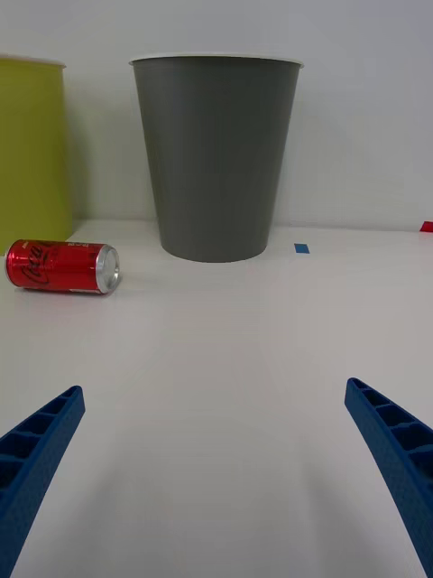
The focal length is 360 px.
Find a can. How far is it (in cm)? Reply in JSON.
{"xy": [62, 267], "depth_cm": 35.6}
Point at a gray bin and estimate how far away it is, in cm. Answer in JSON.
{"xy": [217, 159], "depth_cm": 39.8}
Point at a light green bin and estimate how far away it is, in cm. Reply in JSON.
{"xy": [32, 153], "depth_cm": 43.6}
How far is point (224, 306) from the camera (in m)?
0.367
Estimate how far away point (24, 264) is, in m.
0.359
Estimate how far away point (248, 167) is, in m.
0.410
